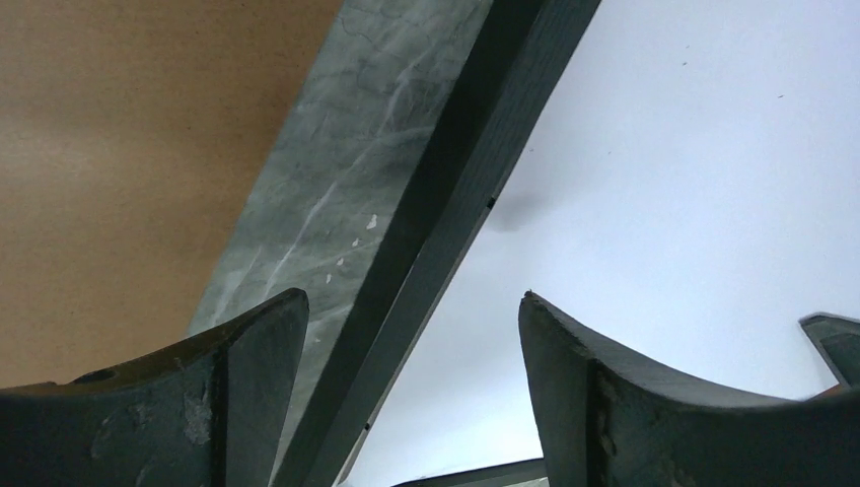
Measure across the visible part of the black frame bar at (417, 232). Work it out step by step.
Physical span ≈ 3.2 cm
Endpoints: (393, 220), (463, 257)
Apparent span = √((463 - 393)² + (257 - 220)²) = 79 px
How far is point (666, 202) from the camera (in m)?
0.199
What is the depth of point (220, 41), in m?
0.119
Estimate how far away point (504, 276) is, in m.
0.198
